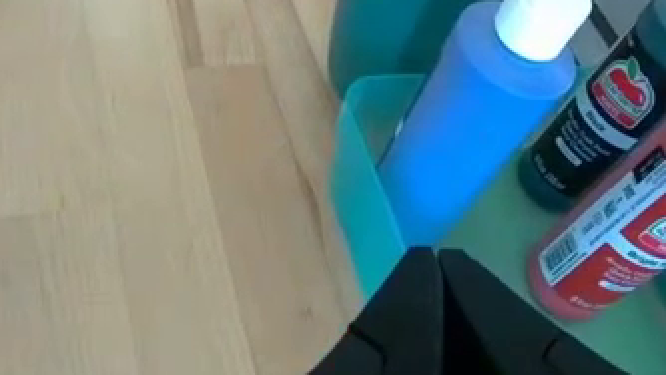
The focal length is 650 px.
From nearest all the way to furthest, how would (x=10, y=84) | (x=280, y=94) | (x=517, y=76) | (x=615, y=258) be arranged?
(x=517, y=76) < (x=615, y=258) < (x=10, y=84) < (x=280, y=94)

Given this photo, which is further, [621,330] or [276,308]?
[621,330]

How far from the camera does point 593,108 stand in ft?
1.051

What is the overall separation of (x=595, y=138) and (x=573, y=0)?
13.1 cm

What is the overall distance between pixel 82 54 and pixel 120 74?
2.3 centimetres

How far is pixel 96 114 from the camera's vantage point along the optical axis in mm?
336

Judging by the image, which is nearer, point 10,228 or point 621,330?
point 10,228

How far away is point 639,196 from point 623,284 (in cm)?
5.5

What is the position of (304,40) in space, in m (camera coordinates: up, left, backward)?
(0.091, 0.017, -0.402)

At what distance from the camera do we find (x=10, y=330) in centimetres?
27.2

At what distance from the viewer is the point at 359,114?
30.9 cm

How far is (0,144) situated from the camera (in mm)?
315

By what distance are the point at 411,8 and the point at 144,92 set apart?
5.91 inches

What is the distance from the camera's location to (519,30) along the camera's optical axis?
0.220 meters

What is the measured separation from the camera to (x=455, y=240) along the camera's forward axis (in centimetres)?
35.1

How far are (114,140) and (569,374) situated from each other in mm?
301

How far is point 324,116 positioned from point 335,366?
0.313 m

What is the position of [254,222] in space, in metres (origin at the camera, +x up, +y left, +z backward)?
(-0.017, 0.038, -0.327)

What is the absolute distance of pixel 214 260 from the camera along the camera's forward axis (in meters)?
0.311

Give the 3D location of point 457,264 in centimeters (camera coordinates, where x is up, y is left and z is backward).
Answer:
(-1.2, -1.9, -9.8)

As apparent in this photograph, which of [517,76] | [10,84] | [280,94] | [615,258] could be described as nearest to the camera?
[517,76]

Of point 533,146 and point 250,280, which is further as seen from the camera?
point 533,146

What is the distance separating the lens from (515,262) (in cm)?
35.4
